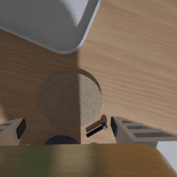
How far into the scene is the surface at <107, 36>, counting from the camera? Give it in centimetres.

Somewhere near 16.0 centimetres.

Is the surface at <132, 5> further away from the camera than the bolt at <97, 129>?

No.

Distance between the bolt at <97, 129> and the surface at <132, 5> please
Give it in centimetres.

Around 16.1 centimetres, point to point.

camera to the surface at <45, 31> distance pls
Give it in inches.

About 5.9 inches from the camera.

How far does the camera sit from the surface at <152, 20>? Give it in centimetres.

Roughly 15.7 centimetres from the viewpoint.

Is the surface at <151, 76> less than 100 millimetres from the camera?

No.

